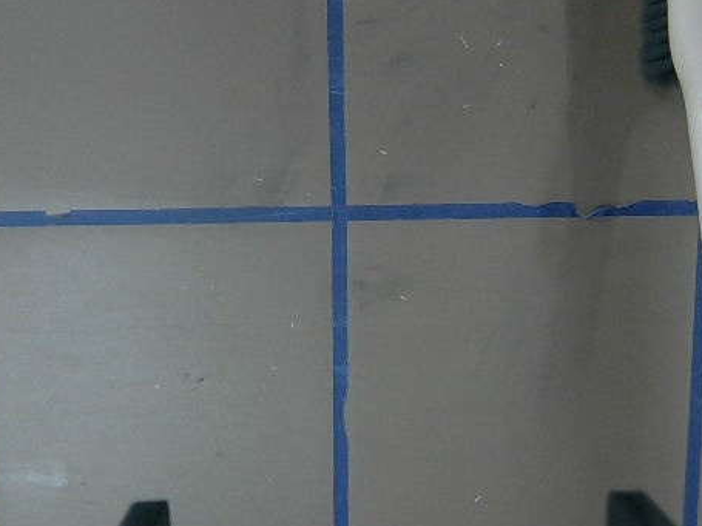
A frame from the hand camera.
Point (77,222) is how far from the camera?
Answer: The camera sees point (77,222) at a depth of 18.0 in.
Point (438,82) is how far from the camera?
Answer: The camera sees point (438,82) at a depth of 17.8 in.
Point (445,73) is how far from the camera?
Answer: The camera sees point (445,73) at a depth of 17.8 in.
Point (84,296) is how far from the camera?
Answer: The camera sees point (84,296) at a depth of 18.3 in.
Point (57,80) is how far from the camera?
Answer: The camera sees point (57,80) at a depth of 17.5 in.
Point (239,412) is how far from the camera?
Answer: The camera sees point (239,412) at a depth of 18.8 in.
